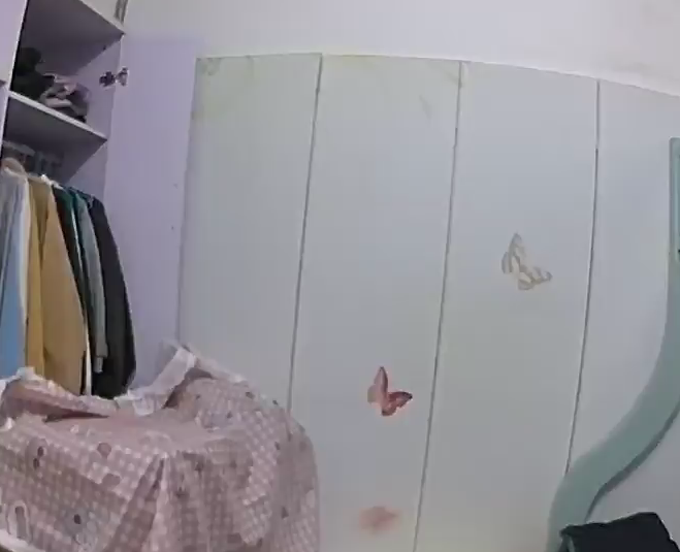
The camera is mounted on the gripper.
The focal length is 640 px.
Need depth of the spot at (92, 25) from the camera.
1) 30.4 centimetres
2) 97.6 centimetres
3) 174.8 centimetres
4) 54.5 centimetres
3)
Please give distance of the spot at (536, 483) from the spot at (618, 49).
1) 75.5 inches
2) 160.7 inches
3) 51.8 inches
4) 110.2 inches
3)
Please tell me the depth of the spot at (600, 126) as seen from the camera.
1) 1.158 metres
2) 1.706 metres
2)
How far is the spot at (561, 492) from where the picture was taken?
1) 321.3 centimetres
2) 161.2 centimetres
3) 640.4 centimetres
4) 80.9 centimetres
2)
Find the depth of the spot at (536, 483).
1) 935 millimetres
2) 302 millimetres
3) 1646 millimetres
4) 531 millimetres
3)
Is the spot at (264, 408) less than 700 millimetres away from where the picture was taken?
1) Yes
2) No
2)
